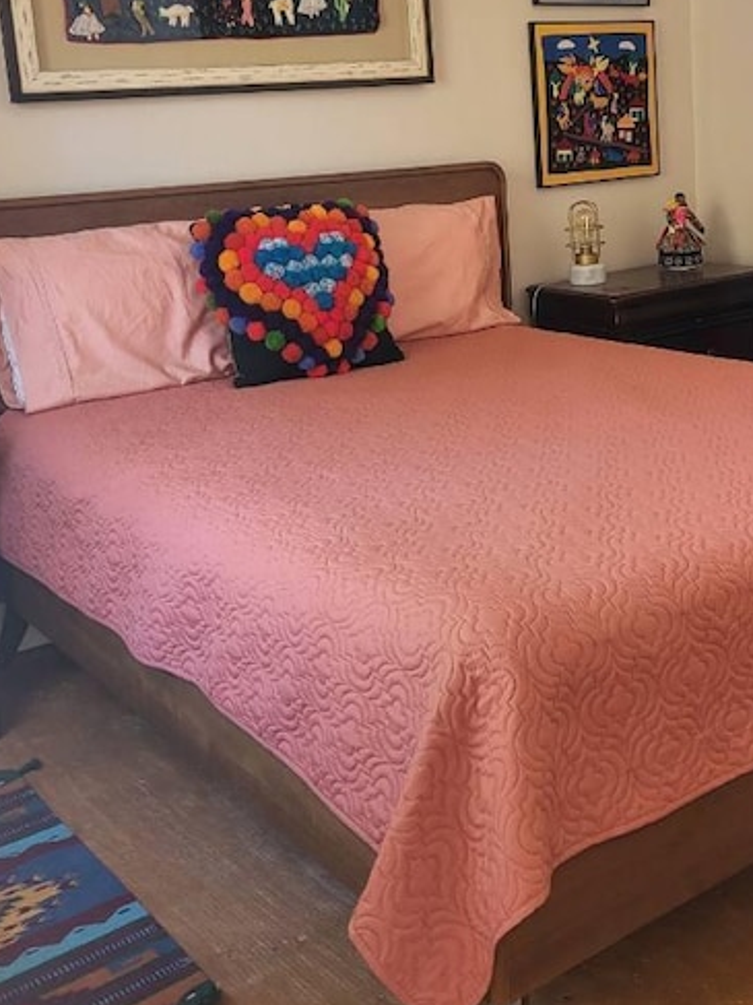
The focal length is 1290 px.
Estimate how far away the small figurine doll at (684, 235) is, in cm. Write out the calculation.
Edges: (681, 192), (673, 269)
True size ≈ 25.3 cm
Size in pixels = √((681 - 673)² + (269 - 192)²) = 77 px
Distance from the camera = focal length · true size / size in pixels = 1290 · 25.3 / 77 = 423.9 cm
